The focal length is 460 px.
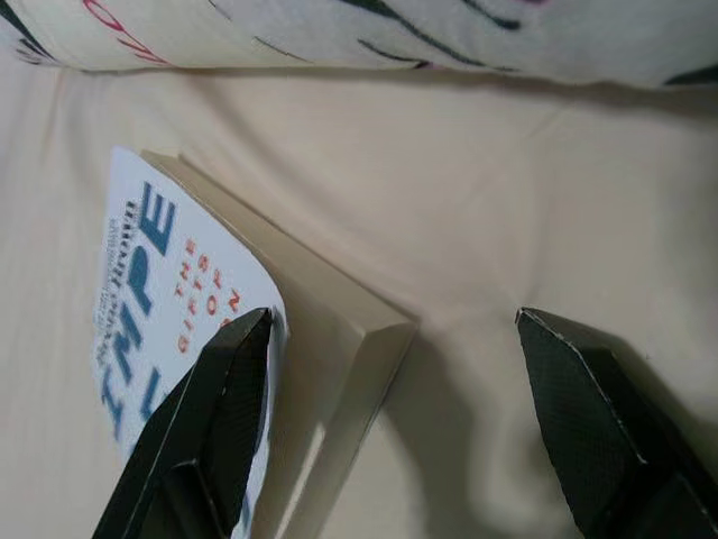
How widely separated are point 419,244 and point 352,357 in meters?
0.038

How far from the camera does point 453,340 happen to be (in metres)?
0.115

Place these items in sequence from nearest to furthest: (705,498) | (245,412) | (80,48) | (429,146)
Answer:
1. (705,498)
2. (245,412)
3. (429,146)
4. (80,48)

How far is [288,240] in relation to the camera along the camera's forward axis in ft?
0.477

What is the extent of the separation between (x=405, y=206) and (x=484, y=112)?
0.101ft

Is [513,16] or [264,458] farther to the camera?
[264,458]

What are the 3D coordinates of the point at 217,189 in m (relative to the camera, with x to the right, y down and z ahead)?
(-0.055, -0.030, 0.177)

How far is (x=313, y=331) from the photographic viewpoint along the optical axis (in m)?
0.106

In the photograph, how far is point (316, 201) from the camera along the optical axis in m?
0.146

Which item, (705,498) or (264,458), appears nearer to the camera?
(705,498)

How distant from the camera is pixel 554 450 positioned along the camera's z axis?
0.284 ft

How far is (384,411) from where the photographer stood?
120mm

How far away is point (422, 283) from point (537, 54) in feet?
0.209

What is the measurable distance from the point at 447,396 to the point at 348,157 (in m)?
0.075

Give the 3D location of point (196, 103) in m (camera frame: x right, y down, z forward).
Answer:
(-0.069, -0.069, 0.193)

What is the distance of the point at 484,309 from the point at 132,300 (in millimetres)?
143

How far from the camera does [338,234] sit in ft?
0.457

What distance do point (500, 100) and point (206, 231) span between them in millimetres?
95

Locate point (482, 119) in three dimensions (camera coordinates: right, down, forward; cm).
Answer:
(3.1, -3.6, 11.0)

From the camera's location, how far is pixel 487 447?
10.8 cm

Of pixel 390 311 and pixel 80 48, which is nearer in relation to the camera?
pixel 390 311

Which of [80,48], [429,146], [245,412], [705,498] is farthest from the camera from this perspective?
[80,48]

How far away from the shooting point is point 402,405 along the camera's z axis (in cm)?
11.8
